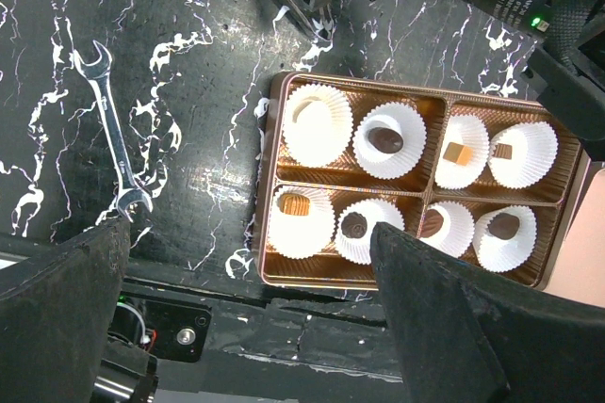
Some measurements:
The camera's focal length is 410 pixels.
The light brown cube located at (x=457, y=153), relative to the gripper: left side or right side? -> right
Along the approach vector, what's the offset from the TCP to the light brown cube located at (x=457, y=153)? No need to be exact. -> 21 cm
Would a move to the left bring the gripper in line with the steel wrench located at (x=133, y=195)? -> yes
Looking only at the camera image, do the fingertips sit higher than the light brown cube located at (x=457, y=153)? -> no
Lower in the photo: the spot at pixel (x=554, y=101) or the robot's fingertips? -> the robot's fingertips
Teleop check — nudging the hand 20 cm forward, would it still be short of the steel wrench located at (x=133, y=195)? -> no
